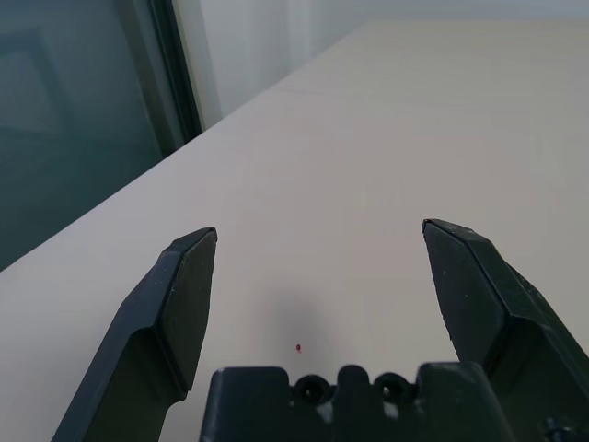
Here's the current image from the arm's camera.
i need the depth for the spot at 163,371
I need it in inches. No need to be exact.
Looks like 3 in.
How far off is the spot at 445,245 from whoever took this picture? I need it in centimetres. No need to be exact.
Roughly 11 cm.
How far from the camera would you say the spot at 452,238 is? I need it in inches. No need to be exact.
The spot at 452,238 sits about 4 in away.
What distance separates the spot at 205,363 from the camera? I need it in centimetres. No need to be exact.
It's roughly 19 cm from the lens.
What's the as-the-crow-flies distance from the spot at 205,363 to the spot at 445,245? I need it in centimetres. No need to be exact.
Roughly 14 cm.
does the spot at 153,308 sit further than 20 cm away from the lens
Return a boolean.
false
